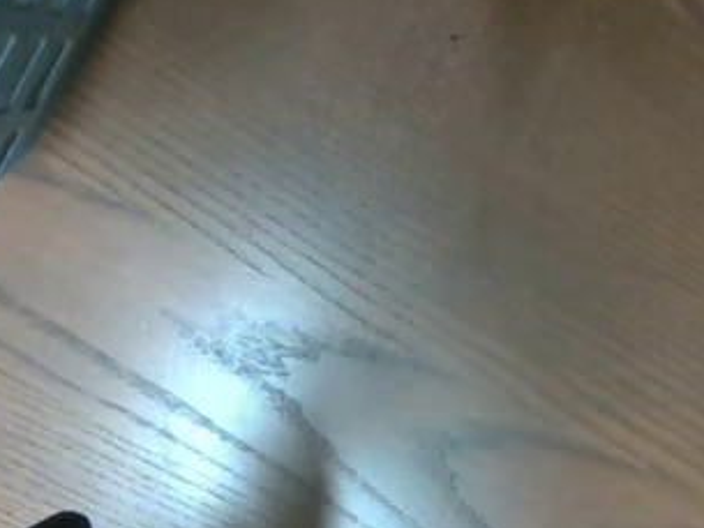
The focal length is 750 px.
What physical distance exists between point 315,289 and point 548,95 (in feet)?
0.42

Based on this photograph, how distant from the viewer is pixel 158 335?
1.131 ft

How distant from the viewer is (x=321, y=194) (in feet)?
1.07

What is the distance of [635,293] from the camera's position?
0.32m

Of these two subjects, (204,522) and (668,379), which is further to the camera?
(204,522)

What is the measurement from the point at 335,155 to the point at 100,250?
11.0cm

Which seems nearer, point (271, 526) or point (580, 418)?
point (580, 418)

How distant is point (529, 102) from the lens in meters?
0.31

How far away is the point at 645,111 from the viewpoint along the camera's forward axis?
30.4 centimetres

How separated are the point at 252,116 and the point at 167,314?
95 millimetres

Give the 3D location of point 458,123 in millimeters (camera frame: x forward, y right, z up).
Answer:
(314, 45, 59)

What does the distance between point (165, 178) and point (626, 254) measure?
20.0cm

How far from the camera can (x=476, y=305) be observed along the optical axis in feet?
1.07

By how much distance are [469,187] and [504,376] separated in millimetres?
87

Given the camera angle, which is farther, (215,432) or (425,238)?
(215,432)

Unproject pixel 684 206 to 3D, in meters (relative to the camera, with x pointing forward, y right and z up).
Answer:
(0.309, 0.144, 0.025)

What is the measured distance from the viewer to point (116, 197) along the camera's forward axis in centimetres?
33.5

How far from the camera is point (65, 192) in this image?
33.7 centimetres

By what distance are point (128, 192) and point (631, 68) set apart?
0.714 feet

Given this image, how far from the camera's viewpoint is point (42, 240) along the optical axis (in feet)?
1.12

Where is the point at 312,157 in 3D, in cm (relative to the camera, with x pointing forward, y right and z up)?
(32.3, -1.5, 4.4)
